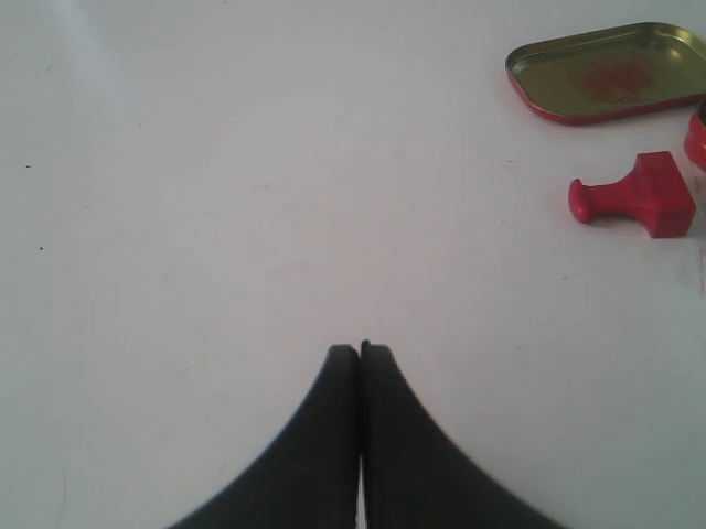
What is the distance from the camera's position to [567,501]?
0.630 ft

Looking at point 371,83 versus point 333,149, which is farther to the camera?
point 371,83

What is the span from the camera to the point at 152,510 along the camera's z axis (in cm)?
19.8

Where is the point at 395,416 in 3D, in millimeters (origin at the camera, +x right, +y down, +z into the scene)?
(7, 28, 86)

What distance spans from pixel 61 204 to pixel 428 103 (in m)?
0.231

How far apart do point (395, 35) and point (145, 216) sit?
23.9cm

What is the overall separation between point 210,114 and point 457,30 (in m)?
0.200

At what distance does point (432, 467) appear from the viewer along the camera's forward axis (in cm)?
7.2

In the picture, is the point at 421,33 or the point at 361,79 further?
the point at 421,33

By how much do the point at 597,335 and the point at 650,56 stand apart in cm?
23.4

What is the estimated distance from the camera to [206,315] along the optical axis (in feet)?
0.833

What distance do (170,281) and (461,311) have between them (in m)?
0.142

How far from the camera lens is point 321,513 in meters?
0.061

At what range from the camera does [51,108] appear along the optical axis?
376 millimetres

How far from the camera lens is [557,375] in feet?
0.736

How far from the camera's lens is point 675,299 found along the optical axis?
0.246m

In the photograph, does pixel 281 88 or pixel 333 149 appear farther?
pixel 281 88

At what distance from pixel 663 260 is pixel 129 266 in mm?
262

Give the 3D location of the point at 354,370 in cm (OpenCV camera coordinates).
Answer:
(0.1, 2.4, 10.1)

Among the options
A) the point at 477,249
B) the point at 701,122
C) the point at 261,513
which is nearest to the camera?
the point at 261,513

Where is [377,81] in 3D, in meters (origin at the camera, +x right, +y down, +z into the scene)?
(0.018, -0.111, 0.379)

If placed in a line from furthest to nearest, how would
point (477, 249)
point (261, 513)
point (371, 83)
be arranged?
point (371, 83), point (477, 249), point (261, 513)

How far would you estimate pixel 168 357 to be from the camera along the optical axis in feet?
0.788
